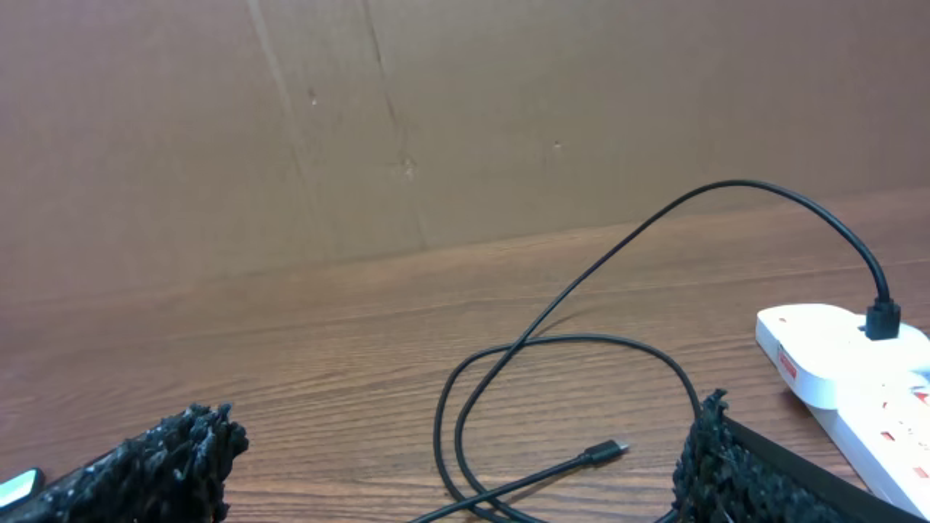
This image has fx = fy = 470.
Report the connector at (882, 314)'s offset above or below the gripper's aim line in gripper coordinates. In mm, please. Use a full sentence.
The up/down move of the end effector in its own frame that lines it up with the connector at (882, 314) is 63mm down.

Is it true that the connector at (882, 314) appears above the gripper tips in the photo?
Yes.

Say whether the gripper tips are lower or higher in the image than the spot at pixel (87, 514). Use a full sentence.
The gripper tips are higher in the image.

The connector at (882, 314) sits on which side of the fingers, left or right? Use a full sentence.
The connector at (882, 314) is positioned to the gripper's right.

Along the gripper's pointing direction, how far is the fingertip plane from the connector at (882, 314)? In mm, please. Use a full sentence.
The forward distance from the fingertips along the gripper's pointing direction to the connector at (882, 314) is 151mm.

